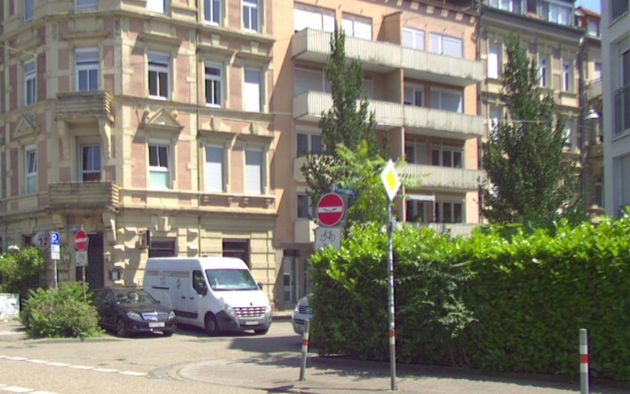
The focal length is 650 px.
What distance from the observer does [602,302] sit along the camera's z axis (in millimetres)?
9685

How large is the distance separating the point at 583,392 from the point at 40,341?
13.4 metres

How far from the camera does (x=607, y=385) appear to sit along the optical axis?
949 cm

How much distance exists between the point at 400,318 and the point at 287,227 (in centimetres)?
1941

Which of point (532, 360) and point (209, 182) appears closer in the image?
point (532, 360)

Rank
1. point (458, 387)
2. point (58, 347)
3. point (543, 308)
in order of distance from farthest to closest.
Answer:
point (58, 347) > point (543, 308) > point (458, 387)

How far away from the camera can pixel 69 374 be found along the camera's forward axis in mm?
10599

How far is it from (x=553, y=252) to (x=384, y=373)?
300cm

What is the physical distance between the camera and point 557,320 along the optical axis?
9.81 m

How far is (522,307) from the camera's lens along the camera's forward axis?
33.3 ft

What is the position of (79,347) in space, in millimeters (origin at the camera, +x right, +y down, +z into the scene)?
(-6048, 3754, 15922)

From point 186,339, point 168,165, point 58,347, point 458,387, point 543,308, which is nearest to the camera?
point 458,387

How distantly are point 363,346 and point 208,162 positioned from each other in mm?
18413

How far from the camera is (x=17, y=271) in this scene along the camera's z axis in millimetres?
23522

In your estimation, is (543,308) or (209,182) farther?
(209,182)

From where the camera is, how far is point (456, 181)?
3574 cm

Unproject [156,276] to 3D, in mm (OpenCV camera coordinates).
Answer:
(-5652, 2721, 22728)

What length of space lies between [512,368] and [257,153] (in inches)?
830

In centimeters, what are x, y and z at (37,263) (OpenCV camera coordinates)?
(-1068, 241, 2377)

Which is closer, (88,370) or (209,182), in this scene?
(88,370)

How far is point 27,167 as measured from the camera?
26.8 meters

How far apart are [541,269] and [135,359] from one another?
7867 millimetres

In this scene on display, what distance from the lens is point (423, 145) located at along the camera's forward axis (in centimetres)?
3608
